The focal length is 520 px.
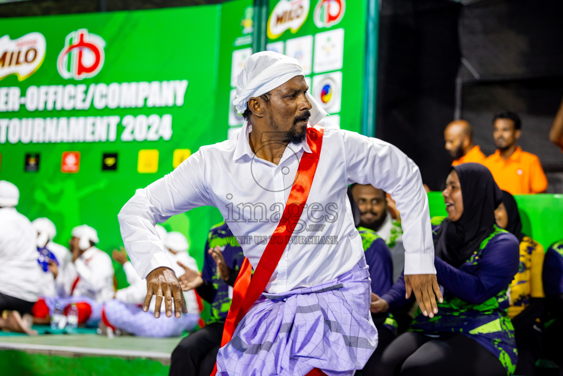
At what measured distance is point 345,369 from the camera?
149 cm

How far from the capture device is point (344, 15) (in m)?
4.50

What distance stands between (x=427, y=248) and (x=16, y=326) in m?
3.58

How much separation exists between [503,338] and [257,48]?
147 inches

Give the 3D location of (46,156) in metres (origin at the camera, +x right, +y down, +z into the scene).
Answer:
(-2.79, -0.38, 6.13)

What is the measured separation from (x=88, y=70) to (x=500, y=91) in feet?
15.7

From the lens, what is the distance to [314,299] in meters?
1.52

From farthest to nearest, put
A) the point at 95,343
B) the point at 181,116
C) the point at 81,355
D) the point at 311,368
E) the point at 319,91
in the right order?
the point at 181,116, the point at 319,91, the point at 95,343, the point at 81,355, the point at 311,368

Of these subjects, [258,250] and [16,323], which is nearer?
[258,250]

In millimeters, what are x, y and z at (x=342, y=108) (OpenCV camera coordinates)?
(530, -690, 4512)

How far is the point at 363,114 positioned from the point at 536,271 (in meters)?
2.01

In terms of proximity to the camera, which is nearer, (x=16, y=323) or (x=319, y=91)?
(x=16, y=323)

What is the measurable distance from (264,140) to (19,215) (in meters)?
3.48

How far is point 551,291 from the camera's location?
279 cm

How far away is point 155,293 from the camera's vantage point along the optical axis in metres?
1.47

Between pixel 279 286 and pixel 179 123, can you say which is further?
pixel 179 123

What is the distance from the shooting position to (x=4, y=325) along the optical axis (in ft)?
13.2

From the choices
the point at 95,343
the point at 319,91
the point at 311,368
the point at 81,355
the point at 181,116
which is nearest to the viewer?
the point at 311,368

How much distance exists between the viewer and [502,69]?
5.90m

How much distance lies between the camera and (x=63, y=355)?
3098mm

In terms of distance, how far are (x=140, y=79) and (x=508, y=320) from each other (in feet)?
15.6

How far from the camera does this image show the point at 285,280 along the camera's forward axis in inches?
61.5

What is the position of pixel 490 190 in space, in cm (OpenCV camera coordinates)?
(103, 1, 255)
